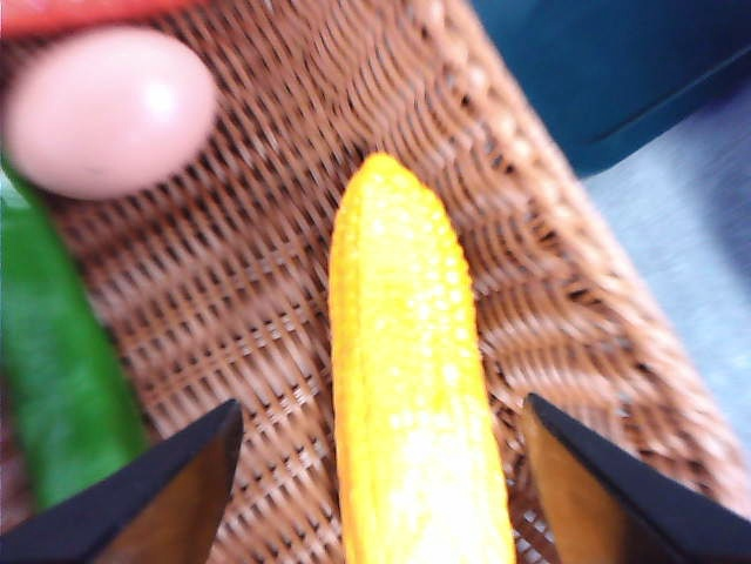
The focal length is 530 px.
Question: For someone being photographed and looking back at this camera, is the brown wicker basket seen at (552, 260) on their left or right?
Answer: Left

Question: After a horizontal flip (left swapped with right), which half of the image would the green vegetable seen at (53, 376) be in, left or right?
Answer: Right

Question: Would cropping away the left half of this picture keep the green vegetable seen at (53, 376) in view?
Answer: No

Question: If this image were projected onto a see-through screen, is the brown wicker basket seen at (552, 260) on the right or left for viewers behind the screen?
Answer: Left

